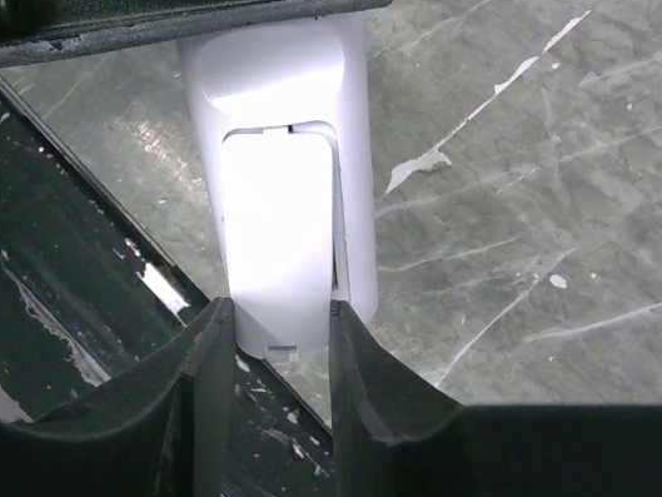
20 in: is point [148, 279] farther than that from the camera? True or false?
false
Point [553, 289] and point [119, 159]: distance in inches?
8.7 in
Which of point [318, 313] and point [305, 458] is the camera farther from?
point [305, 458]
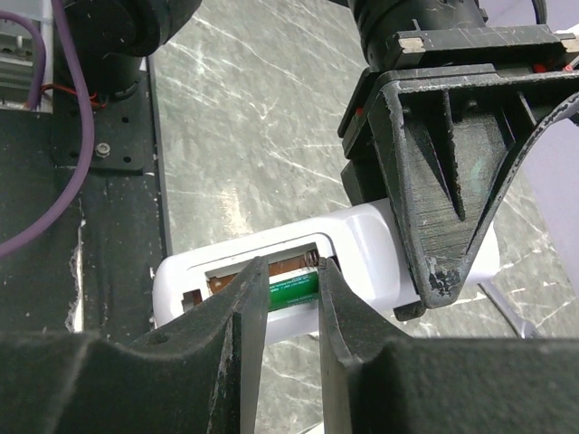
4.3 in: is point [448, 281] farther than that from the camera? True or false?
true
Point [431, 320] and point [448, 281]: distance in inches?
14.4 in
Which of point [358, 103] and point [562, 170] is the camera farther from?
point [562, 170]
